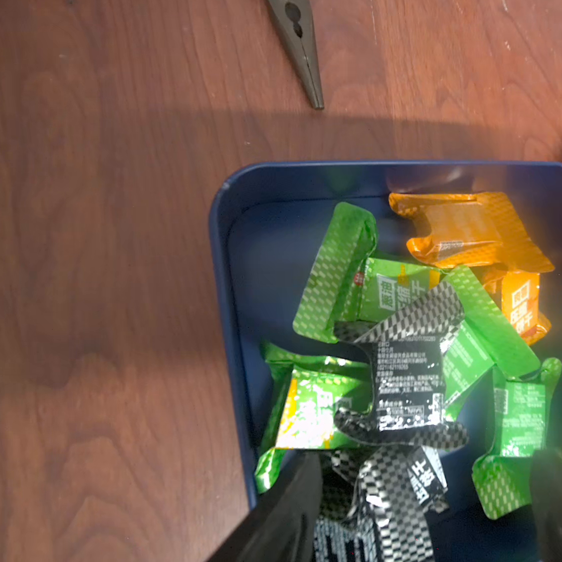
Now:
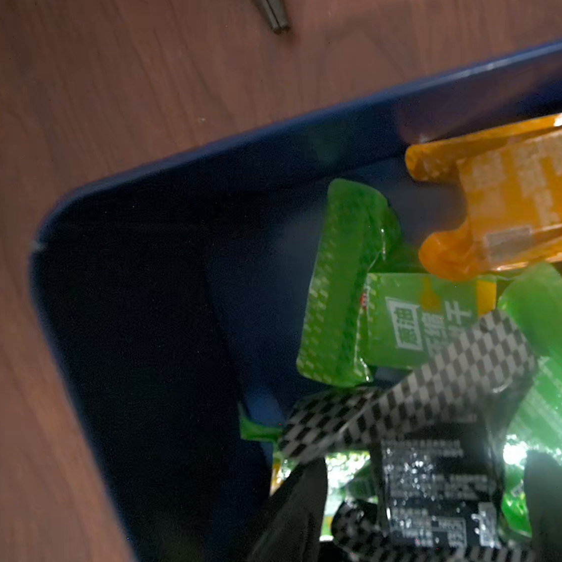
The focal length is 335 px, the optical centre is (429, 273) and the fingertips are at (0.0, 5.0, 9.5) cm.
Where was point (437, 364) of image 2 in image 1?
[412, 307]
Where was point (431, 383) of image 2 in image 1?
[409, 316]
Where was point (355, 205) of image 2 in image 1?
[355, 219]
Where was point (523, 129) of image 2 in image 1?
[453, 198]
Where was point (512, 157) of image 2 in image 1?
[449, 209]
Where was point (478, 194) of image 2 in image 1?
[435, 223]
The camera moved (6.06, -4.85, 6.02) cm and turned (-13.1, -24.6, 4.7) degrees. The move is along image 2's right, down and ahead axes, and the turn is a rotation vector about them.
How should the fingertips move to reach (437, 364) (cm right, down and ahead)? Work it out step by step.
In image 1: (412, 307)
Lens distortion: small
Without the rotation = (412, 307) rotated by (13.1, 24.6, -4.7) degrees = (563, 224)
Parallax in y = 224 − 364 = -140 px
Pixels from centre = 224 − 273 = -49 px
Depth = (focal length × move down − pixels from centre × move ahead) / parallax = (335 × (-4.85) − (-49) × 6.02) / (-140) = (-1624.75 − (-294.98)) / (-140) = -1329.77 / (-140) = 9.5 cm
Right of the camera ≈ 0.2 cm
Down from the camera ≈ 2.4 cm
From the fingertips = (right, down, depth) − fingertips = (0.2, 2.4, 9.5) − (0.0, 5.0, 9.5) = (0.2, -2.6, 0.0) cm
Is that point where the fingertips would close? no
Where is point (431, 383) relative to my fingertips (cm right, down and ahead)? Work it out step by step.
In image 1: (409, 316)
Lens distortion: small
Without the rotation = (409, 316) rotated by (13.1, 24.6, -4.7) degrees = (560, 234)
Parallax in y = 234 − 383 = -149 px
Pixels from centre = 234 − 273 = -39 px
Depth = (focal length × move down − pixels from centre × move ahead) / parallax = (335 × (-4.85) − (-39) × 6.02) / (-149) = (-1624.75 − (-234.78)) / (-149) = -1389.97 / (-149) = 9.3 cm
Right of the camera ≈ 0.0 cm
Down from the camera ≈ 2.8 cm
From the fingertips = (right, down, depth) − fingertips = (0.0, 2.8, 9.3) − (0.0, 5.0, 9.5) = (0.0, -2.2, -0.2) cm
Is that point where the fingertips would close? no
